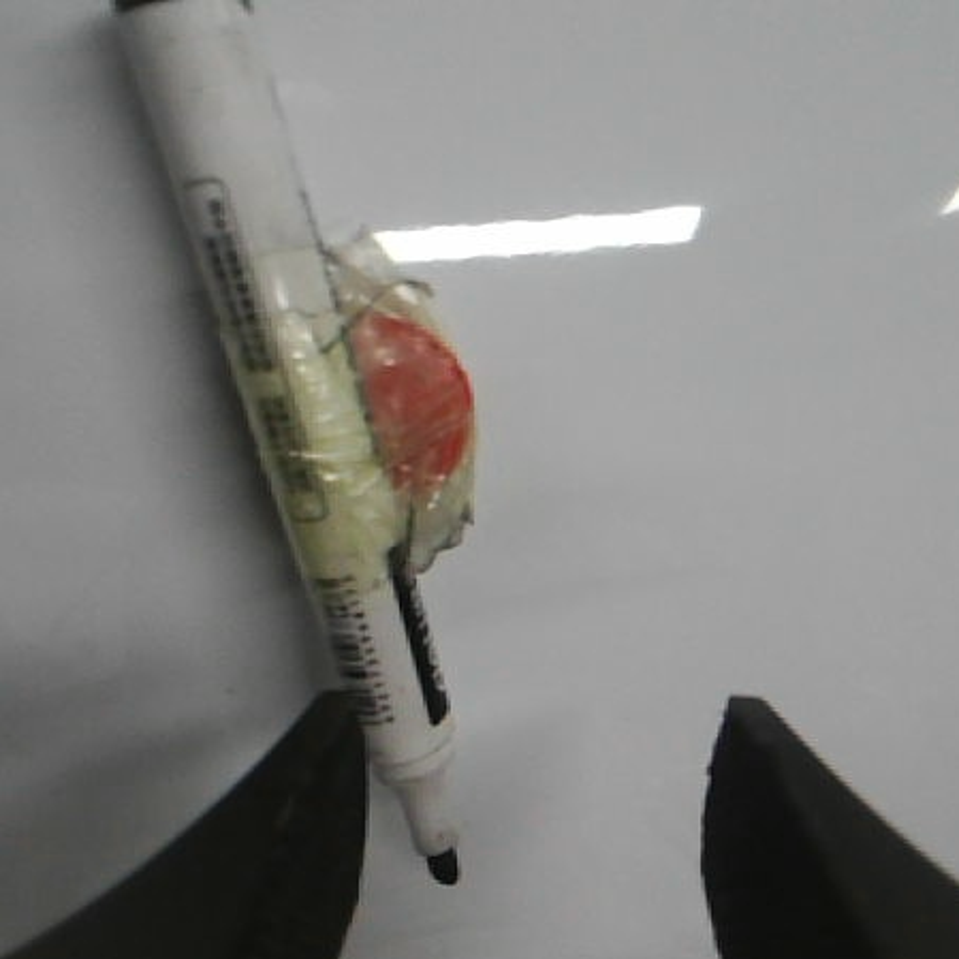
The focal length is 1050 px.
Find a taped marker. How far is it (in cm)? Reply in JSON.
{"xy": [321, 458], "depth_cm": 13.8}
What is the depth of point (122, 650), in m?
0.165
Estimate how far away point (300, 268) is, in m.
0.132
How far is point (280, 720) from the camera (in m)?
0.177
